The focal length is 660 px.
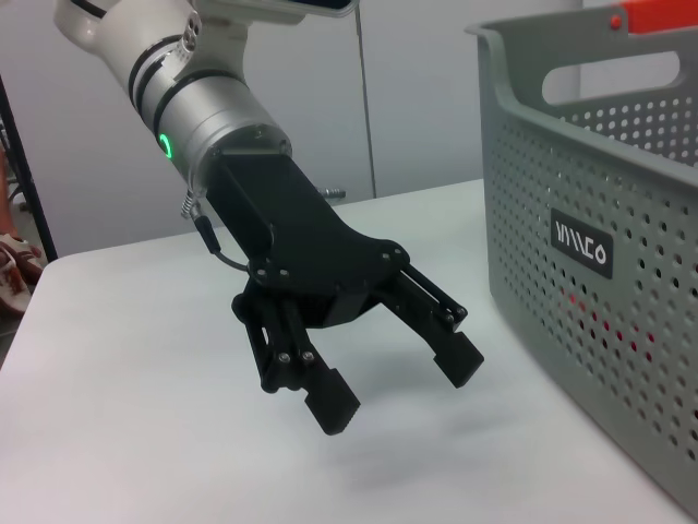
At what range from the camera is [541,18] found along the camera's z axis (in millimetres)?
451

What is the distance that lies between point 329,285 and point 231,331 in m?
0.217

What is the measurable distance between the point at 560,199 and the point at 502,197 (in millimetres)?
80

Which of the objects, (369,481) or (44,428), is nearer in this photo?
(369,481)

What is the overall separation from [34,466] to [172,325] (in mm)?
157

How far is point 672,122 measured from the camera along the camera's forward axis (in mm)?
509

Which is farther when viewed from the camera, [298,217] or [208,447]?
[208,447]

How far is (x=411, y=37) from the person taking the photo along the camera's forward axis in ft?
2.473

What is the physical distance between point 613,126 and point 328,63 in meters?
0.359

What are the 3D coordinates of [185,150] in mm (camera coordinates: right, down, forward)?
(-88, -59, 342)

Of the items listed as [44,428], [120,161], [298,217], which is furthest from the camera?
[120,161]

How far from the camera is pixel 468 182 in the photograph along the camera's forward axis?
0.749 m

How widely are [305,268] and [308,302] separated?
0.062 feet

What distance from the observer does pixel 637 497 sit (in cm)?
31.6

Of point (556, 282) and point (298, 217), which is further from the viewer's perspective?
point (556, 282)

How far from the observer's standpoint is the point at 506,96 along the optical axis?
0.380 meters

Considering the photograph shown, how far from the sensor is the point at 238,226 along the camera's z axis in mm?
329

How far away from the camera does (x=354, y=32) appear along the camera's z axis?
74.4 centimetres

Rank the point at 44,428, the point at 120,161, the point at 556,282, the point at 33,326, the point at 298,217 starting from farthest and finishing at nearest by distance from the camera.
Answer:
the point at 120,161
the point at 33,326
the point at 44,428
the point at 556,282
the point at 298,217

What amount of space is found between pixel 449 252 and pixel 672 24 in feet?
0.792

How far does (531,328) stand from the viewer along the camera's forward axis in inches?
16.19

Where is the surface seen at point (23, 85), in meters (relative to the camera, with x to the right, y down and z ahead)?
(-0.364, -0.196, 0.732)

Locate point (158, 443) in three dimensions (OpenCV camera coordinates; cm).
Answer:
(-11.6, 10.5, 39.2)
